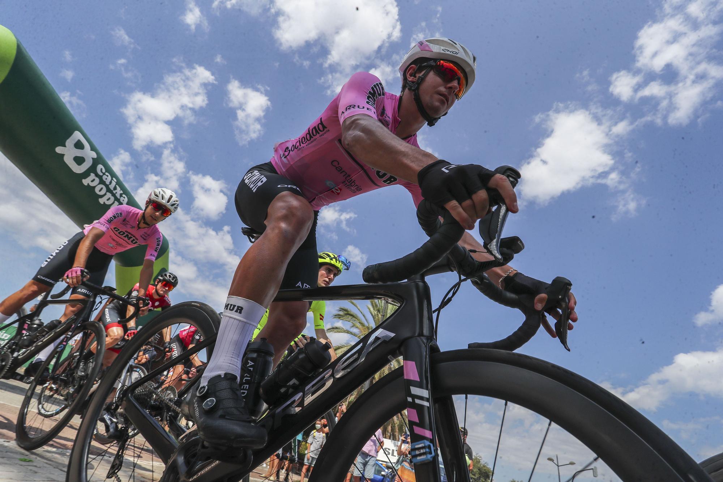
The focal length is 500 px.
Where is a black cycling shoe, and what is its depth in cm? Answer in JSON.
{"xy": [225, 415], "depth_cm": 95.3}
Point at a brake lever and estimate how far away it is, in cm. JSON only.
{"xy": [496, 214], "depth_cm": 73.0}
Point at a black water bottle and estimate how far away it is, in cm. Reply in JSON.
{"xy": [255, 373], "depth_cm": 114.8}
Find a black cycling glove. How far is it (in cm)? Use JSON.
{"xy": [452, 181], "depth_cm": 75.8}
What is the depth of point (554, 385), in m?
0.747
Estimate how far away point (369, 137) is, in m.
0.953
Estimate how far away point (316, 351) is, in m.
1.064
